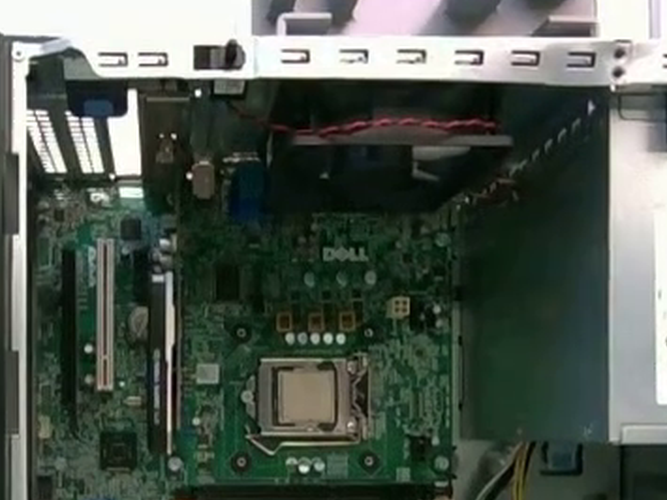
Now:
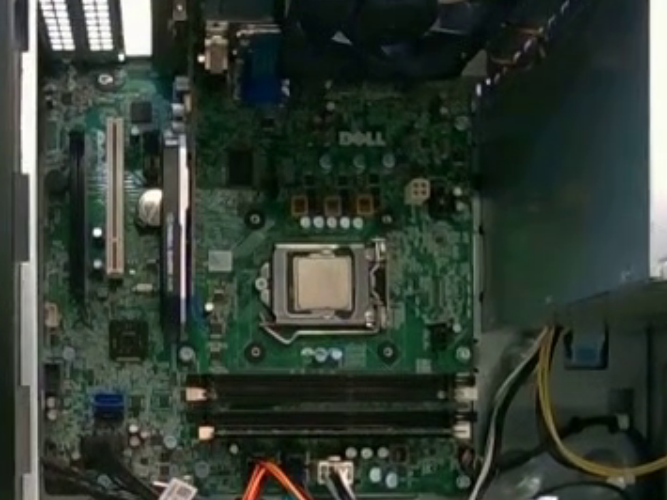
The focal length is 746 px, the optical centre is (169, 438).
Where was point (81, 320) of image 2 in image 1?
[72, 431]
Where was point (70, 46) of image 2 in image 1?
[62, 168]
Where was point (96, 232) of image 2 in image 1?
[87, 347]
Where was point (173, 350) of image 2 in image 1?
[162, 460]
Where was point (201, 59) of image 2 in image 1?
[189, 178]
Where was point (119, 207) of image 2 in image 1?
[109, 323]
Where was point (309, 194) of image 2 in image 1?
[293, 309]
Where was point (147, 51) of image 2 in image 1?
[137, 171]
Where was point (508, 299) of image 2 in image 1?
[484, 416]
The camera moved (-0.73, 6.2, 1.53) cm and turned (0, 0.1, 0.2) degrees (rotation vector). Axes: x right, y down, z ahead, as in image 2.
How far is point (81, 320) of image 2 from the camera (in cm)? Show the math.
In image 1: (72, 431)
Lens distortion: small
Without the rotation = (72, 431) rotated by (0, -0.1, -0.2) degrees = (71, 431)
Parallax in y = 431 - 320 = 111 px
Pixels from centre = 431 - 438 = -7 px
Depth = (focal length * move down - pixels from centre * move ahead) / parallax = (746 * 6.2 - (-7) * 1.53) / 111 = (4625.2 - (-10.71)) / 111 = 4635.91 / 111 = 41.8 cm
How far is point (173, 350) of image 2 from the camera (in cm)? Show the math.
In image 1: (162, 460)
Lens distortion: small
Without the rotation = (162, 460) rotated by (0, -0.1, -0.2) degrees = (161, 460)
Parallax in y = 460 - 350 = 110 px
Pixels from centre = 460 - 438 = 22 px
Depth = (focal length * move down - pixels from centre * move ahead) / parallax = (746 * 6.2 - 22 * 1.53) / 110 = (4625.2 - 33.66) / 110 = 4591.54 / 110 = 41.7 cm
